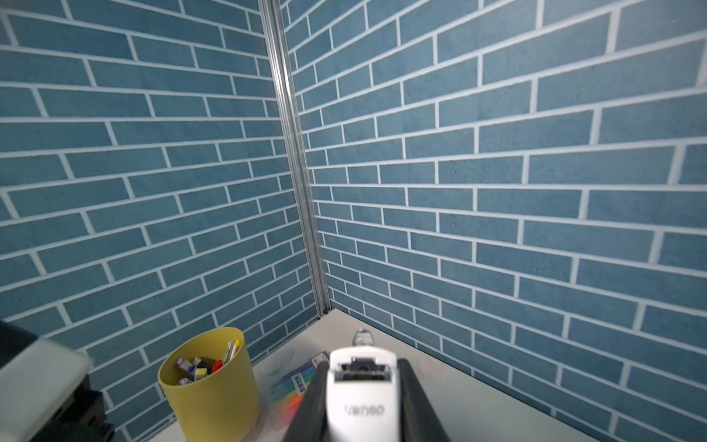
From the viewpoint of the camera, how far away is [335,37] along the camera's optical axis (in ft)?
1.570

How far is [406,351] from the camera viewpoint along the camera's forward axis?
0.558 metres

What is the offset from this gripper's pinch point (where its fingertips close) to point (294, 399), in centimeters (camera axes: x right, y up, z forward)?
(-12.1, -25.3, 38.1)

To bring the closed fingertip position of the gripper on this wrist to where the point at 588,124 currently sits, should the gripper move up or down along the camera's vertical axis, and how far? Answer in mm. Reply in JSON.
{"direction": "up", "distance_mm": 161}

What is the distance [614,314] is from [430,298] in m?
0.265

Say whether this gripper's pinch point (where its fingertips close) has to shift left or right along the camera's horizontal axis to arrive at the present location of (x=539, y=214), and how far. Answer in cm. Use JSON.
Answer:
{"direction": "right", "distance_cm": 24.7}

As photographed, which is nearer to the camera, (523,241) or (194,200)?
(523,241)

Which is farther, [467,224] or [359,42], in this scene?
[359,42]

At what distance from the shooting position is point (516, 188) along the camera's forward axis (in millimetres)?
346

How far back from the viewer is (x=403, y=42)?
393mm

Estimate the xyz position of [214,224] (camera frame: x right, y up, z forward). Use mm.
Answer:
(-308, 10, 537)

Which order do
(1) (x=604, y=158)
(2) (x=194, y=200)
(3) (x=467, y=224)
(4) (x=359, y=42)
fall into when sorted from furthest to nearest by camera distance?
(2) (x=194, y=200), (4) (x=359, y=42), (3) (x=467, y=224), (1) (x=604, y=158)

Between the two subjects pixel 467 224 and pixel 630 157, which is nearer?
pixel 630 157

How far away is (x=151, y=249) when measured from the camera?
1.520 ft

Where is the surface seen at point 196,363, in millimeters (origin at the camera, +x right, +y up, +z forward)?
(-276, -214, 425)

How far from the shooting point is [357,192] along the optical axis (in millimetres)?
562

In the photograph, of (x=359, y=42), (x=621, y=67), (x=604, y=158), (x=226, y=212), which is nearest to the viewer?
(x=621, y=67)

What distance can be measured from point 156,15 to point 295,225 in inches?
18.07

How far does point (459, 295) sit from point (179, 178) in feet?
1.883

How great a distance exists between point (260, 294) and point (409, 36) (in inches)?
23.52

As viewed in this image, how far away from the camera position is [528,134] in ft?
1.044

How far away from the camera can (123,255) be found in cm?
43.6

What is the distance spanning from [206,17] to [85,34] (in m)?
0.193

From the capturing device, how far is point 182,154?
1.580ft

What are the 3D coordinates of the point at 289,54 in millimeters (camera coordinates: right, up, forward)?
(-157, 380, 578)

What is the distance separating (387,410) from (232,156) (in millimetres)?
591

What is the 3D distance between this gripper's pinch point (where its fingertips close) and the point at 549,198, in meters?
0.350
